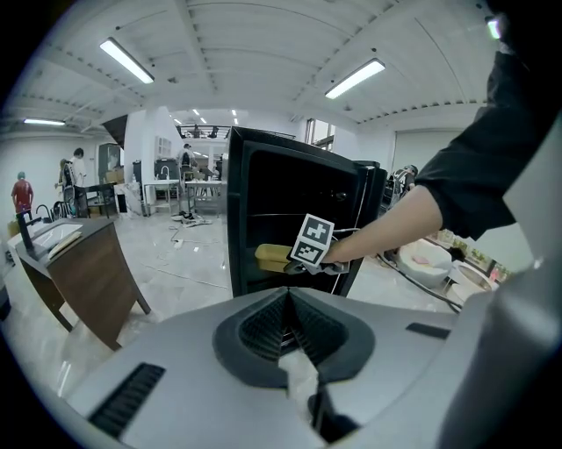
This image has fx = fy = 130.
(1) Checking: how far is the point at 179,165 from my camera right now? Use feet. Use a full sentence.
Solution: The camera depth at the point at 179,165 is 8.7 feet.
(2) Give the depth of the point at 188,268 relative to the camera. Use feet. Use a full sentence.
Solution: In camera coordinates, the point at 188,268 has a depth of 4.0 feet.
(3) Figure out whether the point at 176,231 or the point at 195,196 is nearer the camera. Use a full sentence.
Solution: In this photo, of the point at 195,196 and the point at 176,231, the one closer to the camera is the point at 176,231.
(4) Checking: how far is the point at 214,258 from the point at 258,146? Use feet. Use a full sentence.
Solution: The distance of the point at 214,258 from the point at 258,146 is about 5.3 feet.
